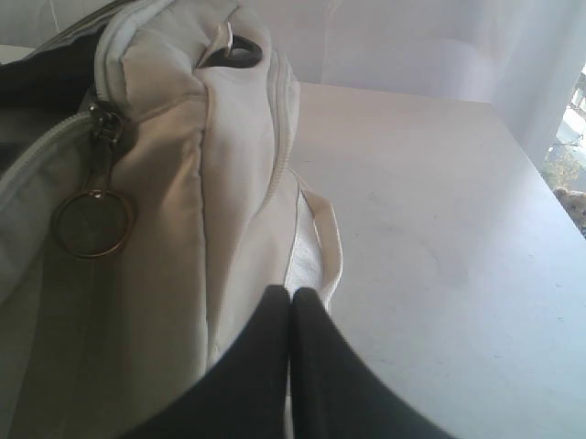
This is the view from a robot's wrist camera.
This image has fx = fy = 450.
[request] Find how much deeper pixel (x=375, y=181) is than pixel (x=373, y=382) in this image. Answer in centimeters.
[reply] Approximately 40.9 cm.
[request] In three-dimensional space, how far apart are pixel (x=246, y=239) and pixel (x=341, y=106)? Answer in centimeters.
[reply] Close to 48.7 cm.
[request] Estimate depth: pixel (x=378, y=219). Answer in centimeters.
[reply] The depth is 42.9 cm.
